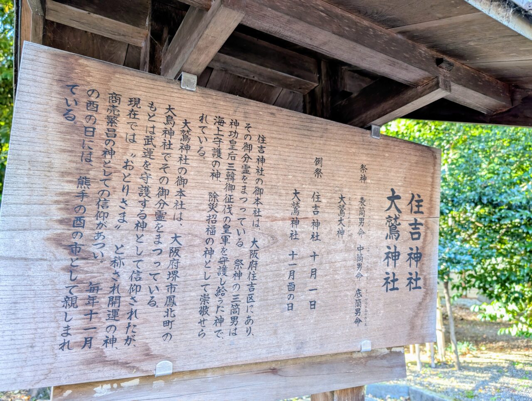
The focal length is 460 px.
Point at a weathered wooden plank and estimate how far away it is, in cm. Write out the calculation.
Position in the image: (250, 380)
Edges: (53, 396), (404, 367)
Size in the image = sqrt((404 - 53)^2 + (396 - 367)^2) = 352 px
Physical size ≈ 111.8 cm
Distance = focal length * physical size / size in the image = 460 * 111.8 / 352 = 146.1 cm
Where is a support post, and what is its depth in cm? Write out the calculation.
Position in the image: (451, 323)
Edges: (445, 280), (458, 370)
Size in the image = sqrt((458 - 445)^2 + (370 - 280)^2) = 91 px
Physical size ≈ 96.2 cm
Distance = focal length * physical size / size in the image = 460 * 96.2 / 91 = 486.3 cm
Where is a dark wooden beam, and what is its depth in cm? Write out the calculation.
Position in the image: (387, 101)
Edges: (332, 115), (449, 86)
Size in the image = sqrt((449 - 332)^2 + (115 - 86)^2) = 121 px
Physical size ≈ 43.1 cm
Distance = focal length * physical size / size in the image = 460 * 43.1 / 121 = 163.9 cm
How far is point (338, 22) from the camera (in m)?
1.306
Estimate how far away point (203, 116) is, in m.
1.360
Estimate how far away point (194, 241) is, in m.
1.318
